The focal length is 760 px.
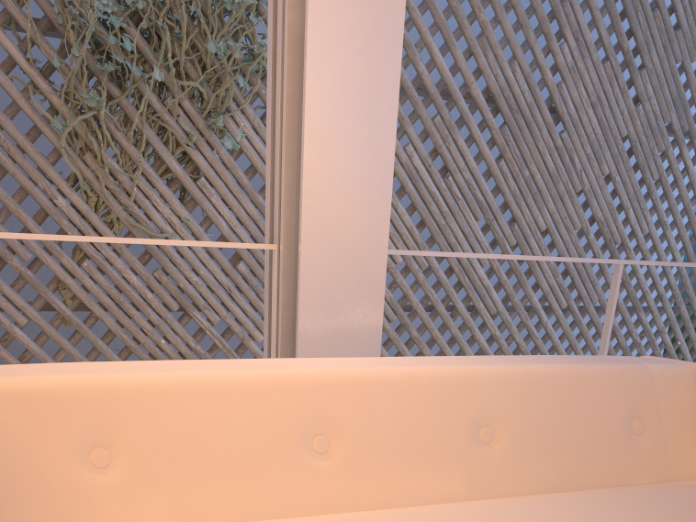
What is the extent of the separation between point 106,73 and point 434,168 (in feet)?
4.20

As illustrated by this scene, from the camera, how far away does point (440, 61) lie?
10.9 ft

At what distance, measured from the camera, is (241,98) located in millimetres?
2902

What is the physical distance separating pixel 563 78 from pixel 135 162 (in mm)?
1842

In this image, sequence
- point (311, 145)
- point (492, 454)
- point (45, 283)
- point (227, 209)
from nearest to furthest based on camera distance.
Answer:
point (492, 454), point (311, 145), point (227, 209), point (45, 283)

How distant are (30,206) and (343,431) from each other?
341 centimetres

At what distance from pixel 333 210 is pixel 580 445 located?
0.52 m

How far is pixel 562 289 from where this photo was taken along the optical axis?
3.74 m

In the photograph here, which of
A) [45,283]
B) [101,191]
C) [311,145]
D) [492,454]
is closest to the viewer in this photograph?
[492,454]

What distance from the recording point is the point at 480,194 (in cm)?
346

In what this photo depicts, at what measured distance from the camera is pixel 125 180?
269 centimetres

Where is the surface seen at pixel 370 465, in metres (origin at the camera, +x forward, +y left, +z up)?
(0.85, -0.03, -0.22)

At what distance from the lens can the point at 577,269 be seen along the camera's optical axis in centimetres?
379

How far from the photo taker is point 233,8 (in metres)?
2.81

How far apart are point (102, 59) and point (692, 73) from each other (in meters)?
2.63

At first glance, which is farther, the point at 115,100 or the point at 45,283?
the point at 45,283

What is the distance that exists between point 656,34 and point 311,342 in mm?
3118

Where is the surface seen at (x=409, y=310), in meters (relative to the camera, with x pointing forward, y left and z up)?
(3.43, -0.26, -0.20)

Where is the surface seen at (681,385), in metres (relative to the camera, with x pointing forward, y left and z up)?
(1.09, -0.46, -0.16)

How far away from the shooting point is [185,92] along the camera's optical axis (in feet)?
8.85

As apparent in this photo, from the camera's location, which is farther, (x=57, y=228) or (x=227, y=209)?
(x=57, y=228)

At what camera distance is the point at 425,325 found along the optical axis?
11.0 ft

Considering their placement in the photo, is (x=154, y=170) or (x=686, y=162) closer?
(x=154, y=170)
